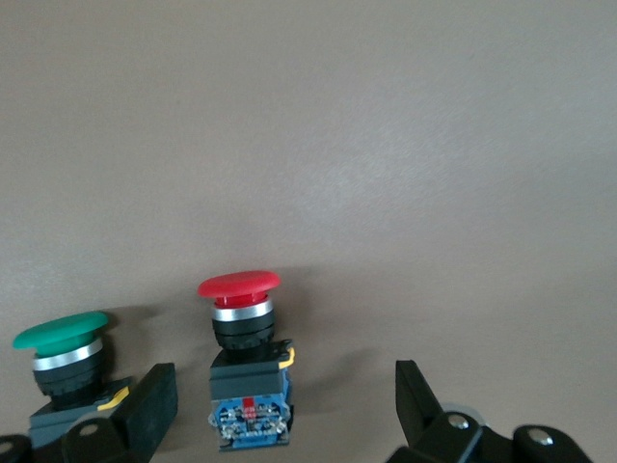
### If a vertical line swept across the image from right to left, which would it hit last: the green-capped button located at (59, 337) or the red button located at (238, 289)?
The green-capped button.

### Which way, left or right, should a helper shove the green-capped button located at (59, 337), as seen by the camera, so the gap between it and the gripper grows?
Left.

